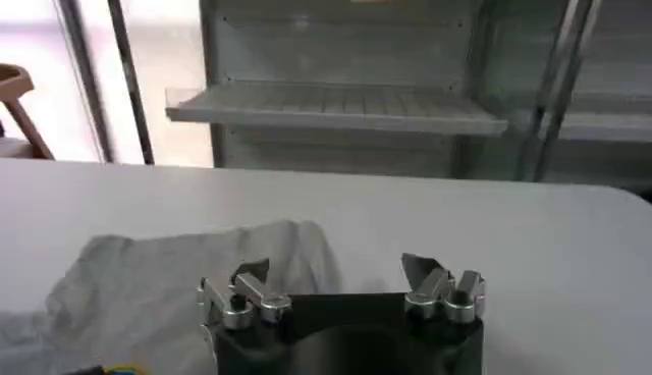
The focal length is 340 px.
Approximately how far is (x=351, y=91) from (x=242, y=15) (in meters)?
0.45

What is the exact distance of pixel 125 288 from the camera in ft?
0.71

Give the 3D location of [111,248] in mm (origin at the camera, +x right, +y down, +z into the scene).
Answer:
(-167, 41, 256)

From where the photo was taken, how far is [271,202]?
328mm

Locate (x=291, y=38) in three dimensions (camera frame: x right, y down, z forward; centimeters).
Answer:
(-13.0, -53.1, 114.9)

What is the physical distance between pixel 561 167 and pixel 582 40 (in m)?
0.70

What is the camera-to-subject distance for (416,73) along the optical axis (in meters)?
1.17

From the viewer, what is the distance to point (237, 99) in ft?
3.26

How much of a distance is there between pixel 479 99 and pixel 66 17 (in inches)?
65.89

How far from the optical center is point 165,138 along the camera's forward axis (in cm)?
158.2

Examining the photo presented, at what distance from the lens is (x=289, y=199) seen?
33.3cm

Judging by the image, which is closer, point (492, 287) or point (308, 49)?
point (492, 287)

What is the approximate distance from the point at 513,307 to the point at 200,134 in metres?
1.54

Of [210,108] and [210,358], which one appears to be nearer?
[210,358]

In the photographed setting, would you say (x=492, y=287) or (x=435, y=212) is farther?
(x=435, y=212)

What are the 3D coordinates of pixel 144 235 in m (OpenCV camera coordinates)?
(-0.150, 0.034, 0.271)

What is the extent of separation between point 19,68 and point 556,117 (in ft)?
6.24

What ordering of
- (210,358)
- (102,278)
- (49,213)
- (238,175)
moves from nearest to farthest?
(210,358) → (102,278) → (49,213) → (238,175)

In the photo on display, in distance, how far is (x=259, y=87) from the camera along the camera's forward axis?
1132mm

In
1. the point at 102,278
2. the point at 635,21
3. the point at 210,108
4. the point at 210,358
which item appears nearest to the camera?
the point at 210,358

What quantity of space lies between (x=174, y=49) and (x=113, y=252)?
4.581 ft

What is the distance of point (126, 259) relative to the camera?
0.24 meters

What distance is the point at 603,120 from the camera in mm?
903
